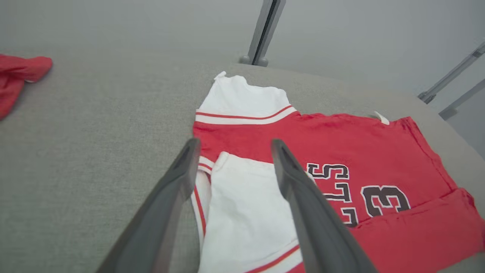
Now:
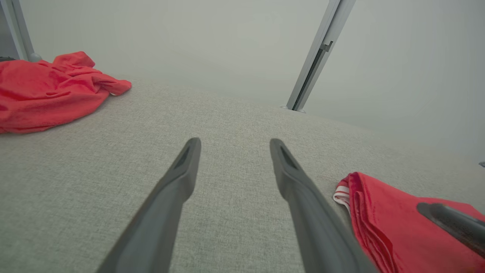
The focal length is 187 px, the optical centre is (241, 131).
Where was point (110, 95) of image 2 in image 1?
[26, 84]
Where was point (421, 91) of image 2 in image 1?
[382, 27]
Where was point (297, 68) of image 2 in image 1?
[255, 9]
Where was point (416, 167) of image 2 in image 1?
[369, 115]
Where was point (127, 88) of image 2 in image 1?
[46, 68]
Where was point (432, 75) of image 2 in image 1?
[394, 9]
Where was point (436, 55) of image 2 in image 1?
out of view
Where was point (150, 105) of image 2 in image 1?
[80, 88]
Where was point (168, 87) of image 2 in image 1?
[100, 57]
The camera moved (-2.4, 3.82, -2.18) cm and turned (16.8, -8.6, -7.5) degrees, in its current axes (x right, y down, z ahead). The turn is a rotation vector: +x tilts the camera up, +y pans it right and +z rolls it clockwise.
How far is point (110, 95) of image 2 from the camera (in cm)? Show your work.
In image 1: (26, 84)
Lens distortion: too large to triangulate
Depth by eye ≈ 31.5 cm
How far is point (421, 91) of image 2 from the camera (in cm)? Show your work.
In image 1: (382, 27)
Lens distortion: too large to triangulate
Depth by eye ≈ 67.2 cm
